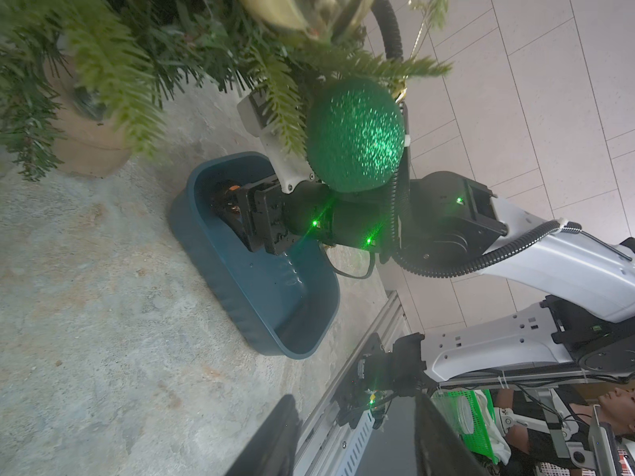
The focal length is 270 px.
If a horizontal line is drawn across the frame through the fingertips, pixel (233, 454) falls below it.
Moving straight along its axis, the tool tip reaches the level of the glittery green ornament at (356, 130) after 0.10 m.
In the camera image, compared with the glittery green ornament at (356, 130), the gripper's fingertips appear lower.
